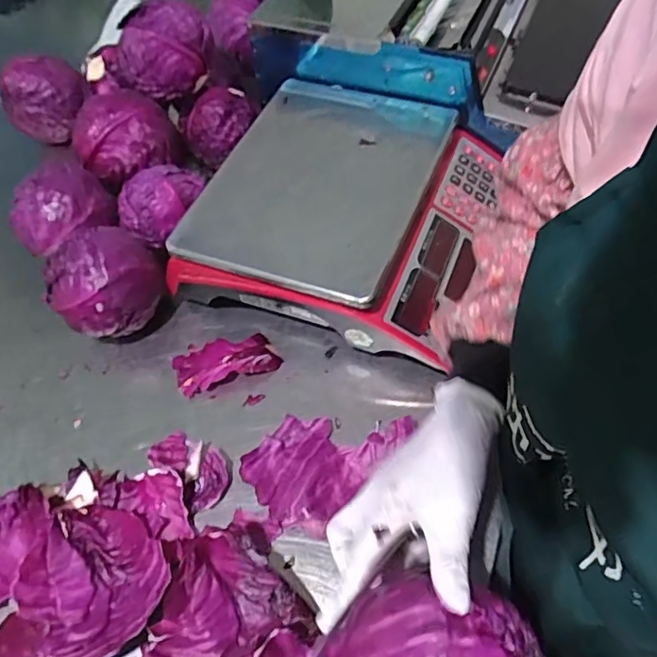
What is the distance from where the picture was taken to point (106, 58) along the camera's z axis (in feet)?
2.43

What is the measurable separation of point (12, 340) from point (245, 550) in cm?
38.8

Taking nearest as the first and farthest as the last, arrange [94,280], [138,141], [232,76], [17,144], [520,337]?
[520,337] → [94,280] → [138,141] → [232,76] → [17,144]

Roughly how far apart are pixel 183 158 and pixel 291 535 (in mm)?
499

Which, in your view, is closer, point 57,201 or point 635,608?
point 635,608

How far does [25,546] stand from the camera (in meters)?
0.49

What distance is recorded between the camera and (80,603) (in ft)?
1.45

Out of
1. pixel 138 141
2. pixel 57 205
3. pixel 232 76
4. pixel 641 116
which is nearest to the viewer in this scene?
pixel 641 116

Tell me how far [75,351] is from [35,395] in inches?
2.44

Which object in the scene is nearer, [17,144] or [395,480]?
[395,480]

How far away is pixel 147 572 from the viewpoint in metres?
0.46

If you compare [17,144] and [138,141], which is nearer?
[138,141]

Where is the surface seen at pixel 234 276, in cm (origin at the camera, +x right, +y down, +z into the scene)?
(-9.2, -5.1, 55.3)

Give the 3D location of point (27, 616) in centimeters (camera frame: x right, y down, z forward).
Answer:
(-23.5, 22.5, 43.3)

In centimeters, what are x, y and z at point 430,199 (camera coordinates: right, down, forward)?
(11.0, -13.7, 60.5)

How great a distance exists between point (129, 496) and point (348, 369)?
9.56 inches

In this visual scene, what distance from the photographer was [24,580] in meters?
0.44

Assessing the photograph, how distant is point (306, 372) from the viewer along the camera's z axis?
588 mm

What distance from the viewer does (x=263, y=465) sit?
523 mm

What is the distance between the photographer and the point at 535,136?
16.73 inches

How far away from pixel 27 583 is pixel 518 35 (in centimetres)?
82.6

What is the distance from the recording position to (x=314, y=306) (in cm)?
54.0

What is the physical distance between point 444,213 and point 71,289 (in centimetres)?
39.1
